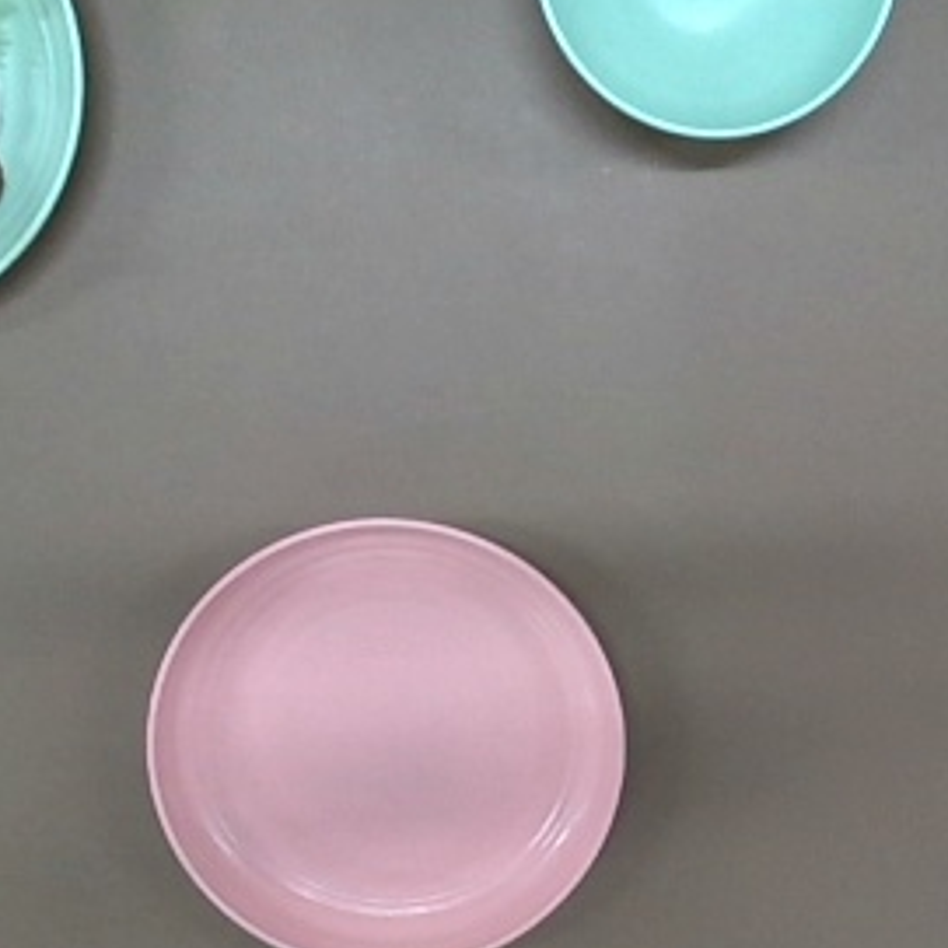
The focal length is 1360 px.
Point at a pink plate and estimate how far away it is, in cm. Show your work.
Pixel: (386, 743)
Edges: (148, 746), (624, 746)
Apparent span = 624 - 148 = 476 px
True span ~ 19.9 cm
Depth = focal length * true span / apparent span = 1360 * 19.9 / 476 = 56.9 cm
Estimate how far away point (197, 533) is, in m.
0.571
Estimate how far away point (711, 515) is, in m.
0.579
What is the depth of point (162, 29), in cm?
53.5
